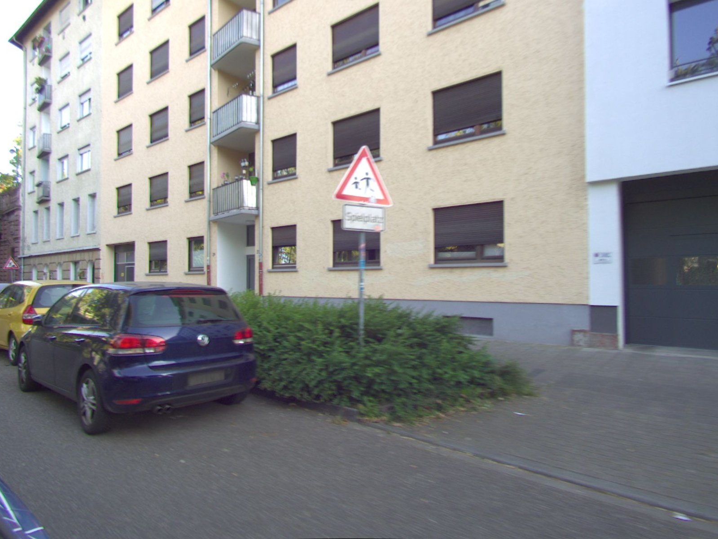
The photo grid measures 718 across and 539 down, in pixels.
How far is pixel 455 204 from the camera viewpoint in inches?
399

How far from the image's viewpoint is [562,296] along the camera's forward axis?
28.6 feet

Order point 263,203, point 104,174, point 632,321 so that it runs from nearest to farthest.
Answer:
1. point 632,321
2. point 263,203
3. point 104,174

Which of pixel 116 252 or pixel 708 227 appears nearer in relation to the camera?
pixel 708 227

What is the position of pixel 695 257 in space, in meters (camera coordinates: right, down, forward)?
(6.10, -0.21, 8.21)

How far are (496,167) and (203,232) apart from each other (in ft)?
36.5

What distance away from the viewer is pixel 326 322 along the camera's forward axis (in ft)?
20.3

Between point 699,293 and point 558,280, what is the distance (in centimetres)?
236

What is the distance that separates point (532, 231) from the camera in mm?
9073

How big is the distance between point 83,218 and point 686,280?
25.8m

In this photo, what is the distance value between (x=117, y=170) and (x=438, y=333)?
66.8ft

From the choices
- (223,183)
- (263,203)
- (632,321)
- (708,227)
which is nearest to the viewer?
(708,227)

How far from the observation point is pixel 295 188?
13425 mm

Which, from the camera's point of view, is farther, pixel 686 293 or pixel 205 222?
pixel 205 222

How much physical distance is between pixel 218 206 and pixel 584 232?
38.2ft

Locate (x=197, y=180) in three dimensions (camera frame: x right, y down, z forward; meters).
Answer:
(-6.15, -3.29, 16.93)

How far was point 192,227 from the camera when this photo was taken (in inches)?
665

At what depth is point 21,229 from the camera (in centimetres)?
3017

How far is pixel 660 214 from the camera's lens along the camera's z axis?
8543 millimetres

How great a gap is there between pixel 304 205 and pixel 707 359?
9.81 metres

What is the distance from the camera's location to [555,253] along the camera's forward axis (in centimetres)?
880

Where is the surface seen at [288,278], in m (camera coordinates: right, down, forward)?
(-2.15, 0.26, 13.53)
